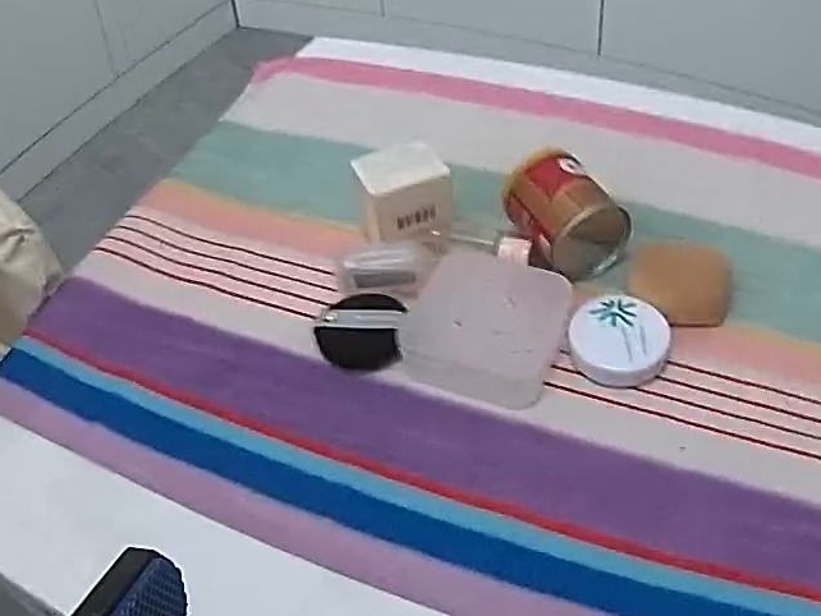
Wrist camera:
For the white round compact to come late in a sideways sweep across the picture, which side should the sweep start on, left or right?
left

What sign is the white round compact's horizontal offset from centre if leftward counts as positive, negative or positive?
negative

